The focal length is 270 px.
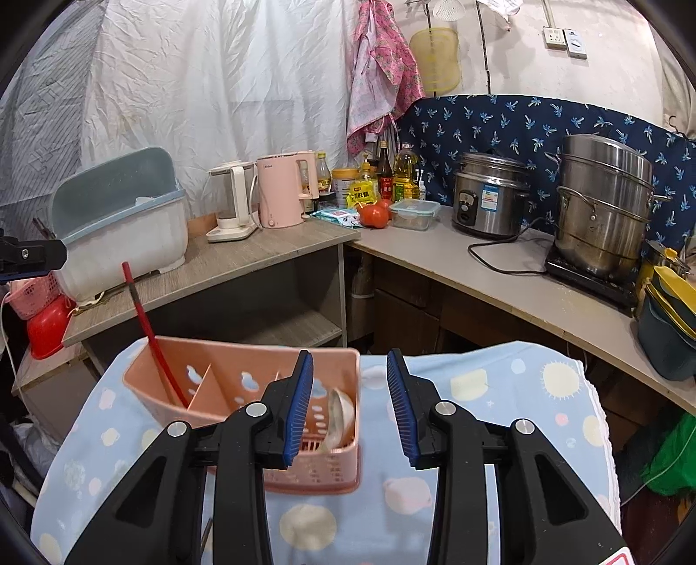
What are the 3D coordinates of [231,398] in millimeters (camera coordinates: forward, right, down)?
(217, -108, 97)

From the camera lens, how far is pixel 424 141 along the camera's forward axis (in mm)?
1073

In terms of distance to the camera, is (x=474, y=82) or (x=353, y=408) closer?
(x=353, y=408)

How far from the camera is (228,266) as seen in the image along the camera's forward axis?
1.844 ft

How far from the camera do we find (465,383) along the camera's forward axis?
11.87 inches

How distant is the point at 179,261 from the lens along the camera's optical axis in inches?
22.55

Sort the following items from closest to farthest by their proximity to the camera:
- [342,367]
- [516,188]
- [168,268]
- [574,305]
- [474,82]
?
[342,367] < [574,305] < [168,268] < [516,188] < [474,82]

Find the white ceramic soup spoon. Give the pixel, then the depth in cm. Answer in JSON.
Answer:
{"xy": [337, 417], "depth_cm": 17.8}

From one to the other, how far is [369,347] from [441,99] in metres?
1.12

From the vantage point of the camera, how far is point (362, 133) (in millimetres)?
1056

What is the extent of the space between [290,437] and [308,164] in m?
0.80

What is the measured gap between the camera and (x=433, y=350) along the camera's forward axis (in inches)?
32.11

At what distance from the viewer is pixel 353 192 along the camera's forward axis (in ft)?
3.04

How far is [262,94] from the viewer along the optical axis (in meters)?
0.74

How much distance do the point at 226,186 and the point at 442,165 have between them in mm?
908

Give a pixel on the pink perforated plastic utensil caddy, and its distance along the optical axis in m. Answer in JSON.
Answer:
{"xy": [244, 391], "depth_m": 0.213}

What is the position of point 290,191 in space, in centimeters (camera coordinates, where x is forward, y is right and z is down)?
(76.3, -18.0, -30.5)

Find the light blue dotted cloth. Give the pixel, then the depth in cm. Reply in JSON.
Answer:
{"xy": [500, 391], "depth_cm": 28.0}

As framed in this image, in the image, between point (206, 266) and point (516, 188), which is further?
point (516, 188)

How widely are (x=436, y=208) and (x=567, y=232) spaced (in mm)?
436
